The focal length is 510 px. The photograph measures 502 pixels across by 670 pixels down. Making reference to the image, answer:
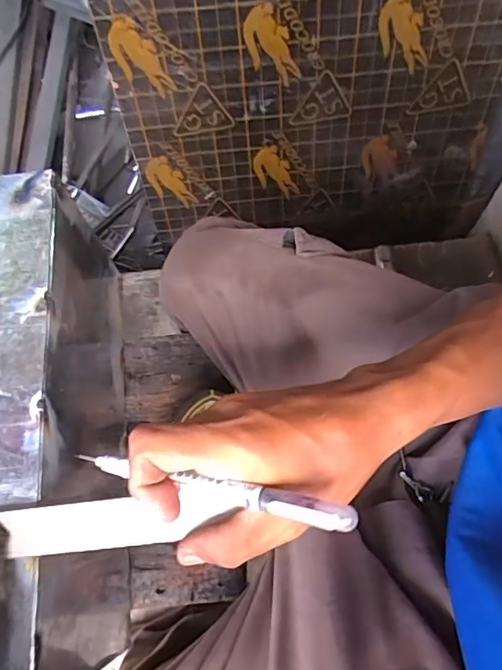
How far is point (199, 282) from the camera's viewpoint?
1.514 feet

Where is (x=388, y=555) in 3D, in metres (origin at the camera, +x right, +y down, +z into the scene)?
(0.113, 0.180, 0.414)

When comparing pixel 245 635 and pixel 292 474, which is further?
pixel 245 635

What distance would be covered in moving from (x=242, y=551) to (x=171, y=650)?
303 millimetres

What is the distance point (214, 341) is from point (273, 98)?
433 mm

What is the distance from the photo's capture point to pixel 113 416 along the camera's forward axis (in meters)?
0.493

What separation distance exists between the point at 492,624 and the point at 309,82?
665mm

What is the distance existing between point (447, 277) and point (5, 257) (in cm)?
72.9

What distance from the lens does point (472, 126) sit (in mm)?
784

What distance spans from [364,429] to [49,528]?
183 millimetres

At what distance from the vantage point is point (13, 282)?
34.3 centimetres

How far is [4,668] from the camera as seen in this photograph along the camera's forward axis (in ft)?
0.872

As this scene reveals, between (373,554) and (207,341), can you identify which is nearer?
(373,554)

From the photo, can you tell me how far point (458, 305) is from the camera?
437mm

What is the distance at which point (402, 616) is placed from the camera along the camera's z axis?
38.6 centimetres

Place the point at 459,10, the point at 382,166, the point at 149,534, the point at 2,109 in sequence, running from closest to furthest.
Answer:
the point at 149,534 → the point at 459,10 → the point at 382,166 → the point at 2,109

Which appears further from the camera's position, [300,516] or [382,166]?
[382,166]

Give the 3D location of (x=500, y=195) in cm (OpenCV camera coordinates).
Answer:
(41.0, -22.9, 83.2)

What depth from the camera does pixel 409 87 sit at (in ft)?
2.353

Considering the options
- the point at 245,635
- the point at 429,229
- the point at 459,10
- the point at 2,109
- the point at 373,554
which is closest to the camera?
the point at 245,635

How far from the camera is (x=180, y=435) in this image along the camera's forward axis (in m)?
0.246

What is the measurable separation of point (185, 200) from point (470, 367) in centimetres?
66.7

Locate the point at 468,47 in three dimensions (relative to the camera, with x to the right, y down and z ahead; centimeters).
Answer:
(29.2, -38.5, 68.0)
